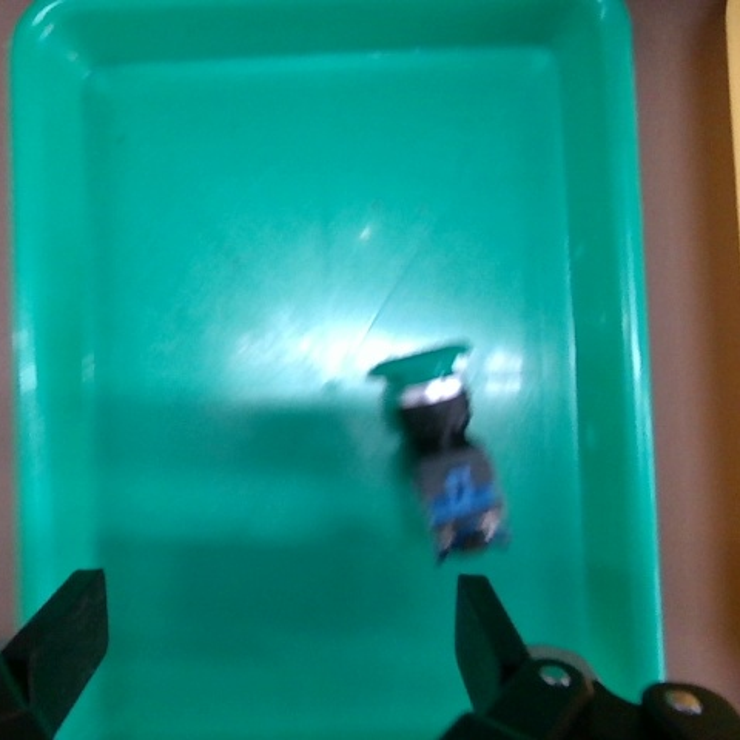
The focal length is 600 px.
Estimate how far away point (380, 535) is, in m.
0.256
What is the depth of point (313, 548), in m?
0.256
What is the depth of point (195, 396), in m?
0.258
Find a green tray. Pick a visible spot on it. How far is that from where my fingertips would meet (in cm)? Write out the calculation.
Where the fingertips would meet: at (286, 589), depth ≈ 16.4 cm
Green tray: at (276, 196), depth ≈ 26.0 cm
Ahead = object depth − fingertip depth = 26.0 − 16.4 = 9.6 cm
Right of the fingertips ≈ -1.1 cm
Down from the fingertips ≈ -13.6 cm
Total distance = √(ahead² + right² + down²) = √(9.6² + (-1.1)² + (-13.6)²) = 16.7 cm
